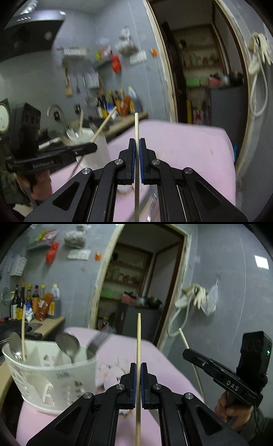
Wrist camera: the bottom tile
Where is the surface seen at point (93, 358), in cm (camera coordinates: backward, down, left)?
(-13.9, 2.7, 6.2)

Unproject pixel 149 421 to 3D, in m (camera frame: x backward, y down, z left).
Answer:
(-0.172, 0.177, -0.026)

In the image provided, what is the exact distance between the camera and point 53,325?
0.482m

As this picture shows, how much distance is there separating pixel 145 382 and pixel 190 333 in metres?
0.943

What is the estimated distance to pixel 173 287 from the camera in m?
0.932

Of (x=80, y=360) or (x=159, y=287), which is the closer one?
(x=80, y=360)

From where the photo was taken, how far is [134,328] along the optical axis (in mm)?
1318

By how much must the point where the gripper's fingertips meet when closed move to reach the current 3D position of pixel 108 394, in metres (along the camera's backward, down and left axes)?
(0.065, 0.005, 0.020)

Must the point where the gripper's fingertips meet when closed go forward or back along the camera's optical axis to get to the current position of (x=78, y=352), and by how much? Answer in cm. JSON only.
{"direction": "forward", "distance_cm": 2.7}

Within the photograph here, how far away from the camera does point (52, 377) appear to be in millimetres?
95

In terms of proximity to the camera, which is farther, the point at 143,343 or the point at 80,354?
the point at 143,343

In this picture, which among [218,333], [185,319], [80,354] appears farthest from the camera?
[185,319]

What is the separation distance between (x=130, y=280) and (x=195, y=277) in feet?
4.691

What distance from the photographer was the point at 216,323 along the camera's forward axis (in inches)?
24.72

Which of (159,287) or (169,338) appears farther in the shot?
(159,287)

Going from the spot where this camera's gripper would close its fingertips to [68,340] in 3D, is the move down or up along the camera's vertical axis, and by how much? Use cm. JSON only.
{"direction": "up", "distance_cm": 3.4}

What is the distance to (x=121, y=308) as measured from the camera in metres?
1.385

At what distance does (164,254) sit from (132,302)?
3.575 ft

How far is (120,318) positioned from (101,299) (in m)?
0.844

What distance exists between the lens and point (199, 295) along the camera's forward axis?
2.259ft

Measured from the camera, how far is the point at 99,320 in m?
1.876

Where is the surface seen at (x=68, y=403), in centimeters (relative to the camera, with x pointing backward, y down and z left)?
(-12.1, 10.6, 11.4)

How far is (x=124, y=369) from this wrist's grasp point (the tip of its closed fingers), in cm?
21.0

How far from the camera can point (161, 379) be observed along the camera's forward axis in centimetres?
31.7

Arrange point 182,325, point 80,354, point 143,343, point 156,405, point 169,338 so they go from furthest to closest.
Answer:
point 169,338
point 182,325
point 143,343
point 80,354
point 156,405

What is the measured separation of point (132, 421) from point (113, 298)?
6.602 ft

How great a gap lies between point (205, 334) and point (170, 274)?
1007 mm
